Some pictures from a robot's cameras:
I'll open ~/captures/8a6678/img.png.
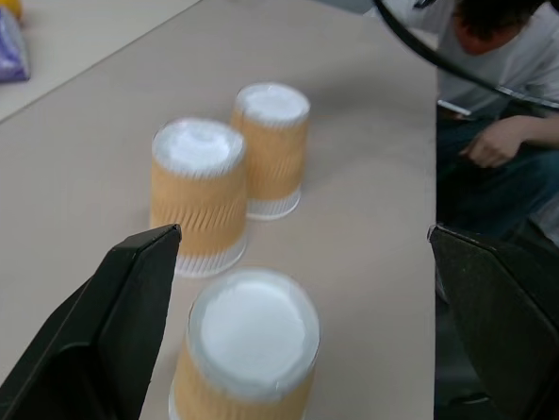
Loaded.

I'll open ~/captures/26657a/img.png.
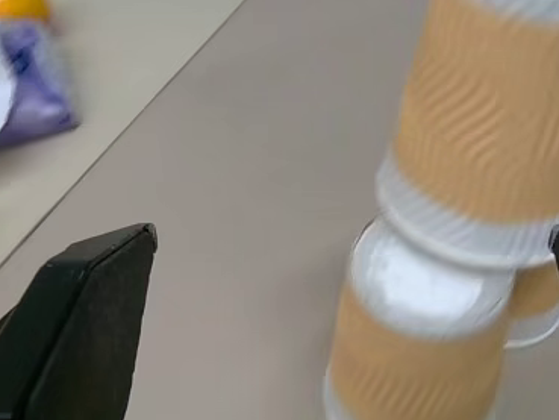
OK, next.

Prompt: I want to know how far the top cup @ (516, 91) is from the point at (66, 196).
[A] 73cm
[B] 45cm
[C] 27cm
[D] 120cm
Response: C

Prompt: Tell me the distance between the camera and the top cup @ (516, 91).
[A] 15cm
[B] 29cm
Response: A

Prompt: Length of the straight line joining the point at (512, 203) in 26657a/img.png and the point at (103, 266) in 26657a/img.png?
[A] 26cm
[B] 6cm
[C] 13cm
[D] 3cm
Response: C

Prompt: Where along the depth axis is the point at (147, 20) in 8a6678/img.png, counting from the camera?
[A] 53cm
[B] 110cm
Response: A

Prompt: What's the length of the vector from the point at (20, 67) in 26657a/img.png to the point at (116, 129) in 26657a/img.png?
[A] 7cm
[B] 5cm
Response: A

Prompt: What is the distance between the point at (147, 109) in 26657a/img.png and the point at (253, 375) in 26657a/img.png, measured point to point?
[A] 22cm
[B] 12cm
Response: A

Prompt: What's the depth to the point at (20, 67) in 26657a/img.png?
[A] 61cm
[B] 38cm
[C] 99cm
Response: B

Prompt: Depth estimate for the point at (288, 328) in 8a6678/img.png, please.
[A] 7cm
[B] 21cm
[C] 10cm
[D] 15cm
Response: D

